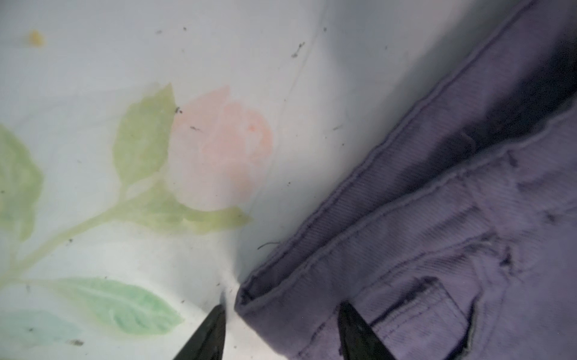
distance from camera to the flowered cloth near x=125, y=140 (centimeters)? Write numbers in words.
eight centimetres
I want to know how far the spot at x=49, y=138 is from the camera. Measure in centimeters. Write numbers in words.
seven centimetres
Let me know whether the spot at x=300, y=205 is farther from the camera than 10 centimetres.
no
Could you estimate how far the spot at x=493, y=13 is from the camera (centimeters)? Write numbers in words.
seven centimetres
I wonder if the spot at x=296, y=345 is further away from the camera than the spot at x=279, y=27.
yes
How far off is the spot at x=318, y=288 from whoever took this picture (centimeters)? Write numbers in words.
eight centimetres
